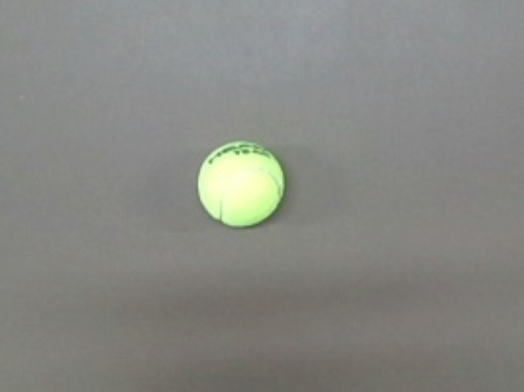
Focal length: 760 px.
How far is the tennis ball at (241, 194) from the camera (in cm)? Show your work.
Real size: about 6.5 cm
Opposite edges: (241, 142), (241, 226)
Size in the image = 226 - 142 = 84 px
Depth = focal length * real size / size in the image = 760 * 6.5 / 84 = 58.8 cm
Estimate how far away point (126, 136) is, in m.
0.626
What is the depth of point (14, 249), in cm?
63.9
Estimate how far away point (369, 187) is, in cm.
62.5
